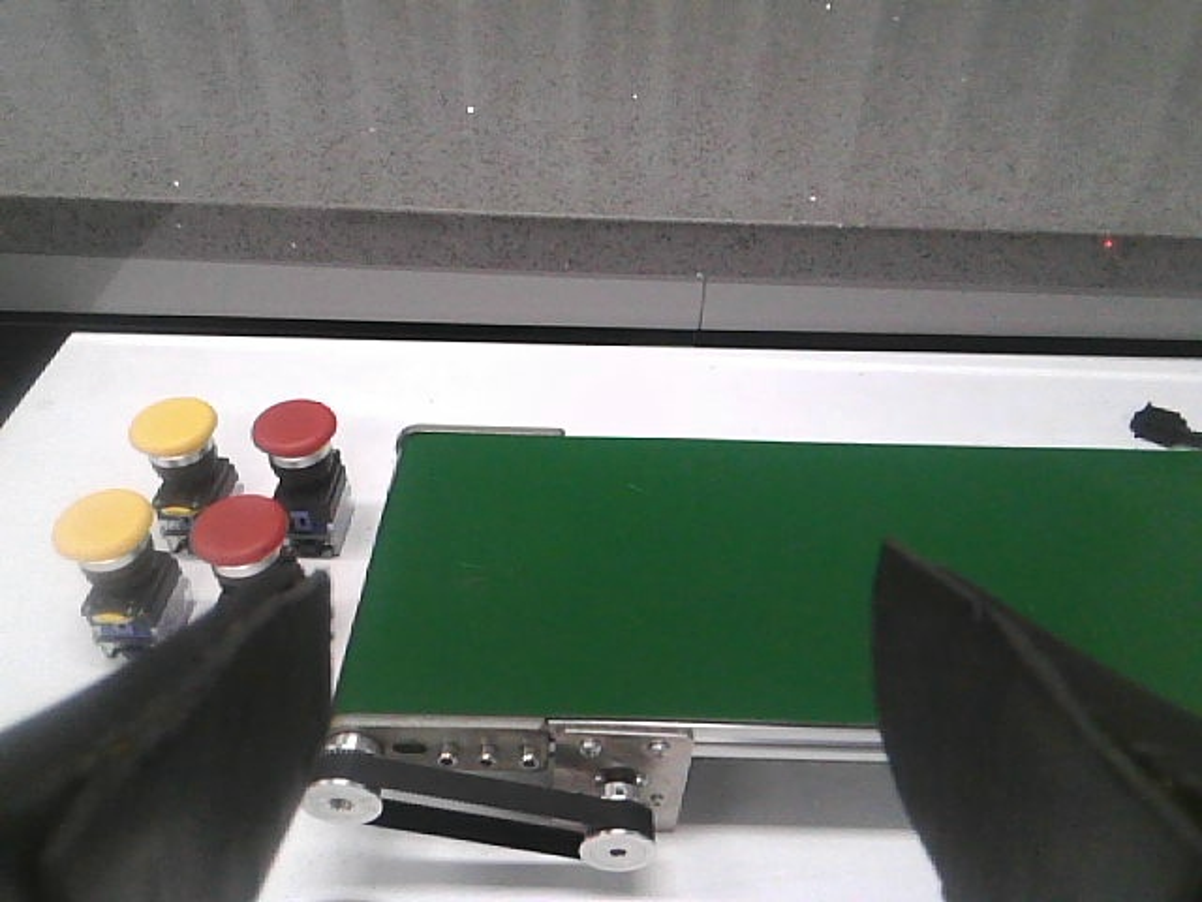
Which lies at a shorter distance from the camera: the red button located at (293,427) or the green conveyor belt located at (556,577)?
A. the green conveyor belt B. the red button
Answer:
A.
